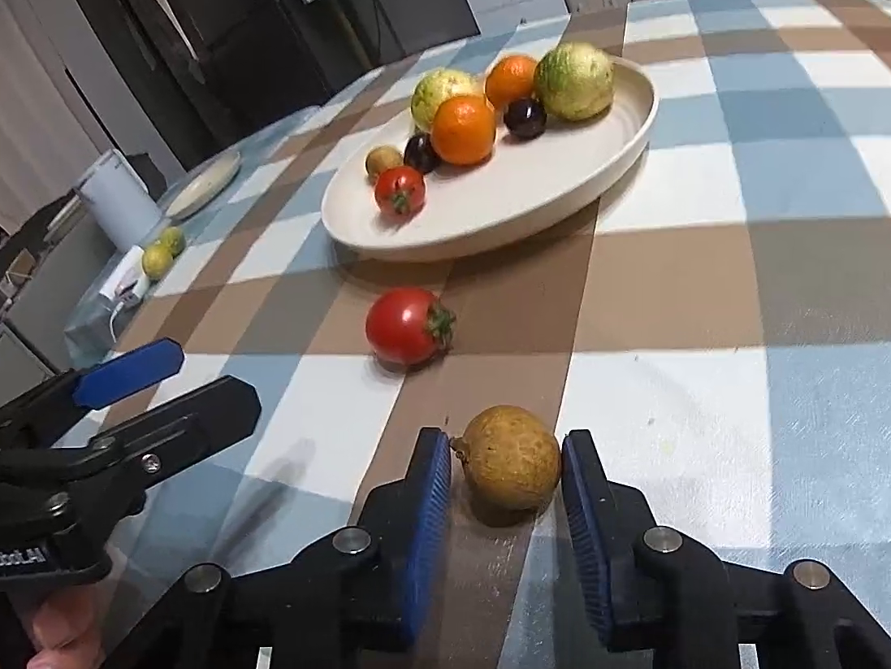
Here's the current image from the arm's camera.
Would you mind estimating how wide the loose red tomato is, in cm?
3.4 cm
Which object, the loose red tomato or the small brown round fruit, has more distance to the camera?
the loose red tomato
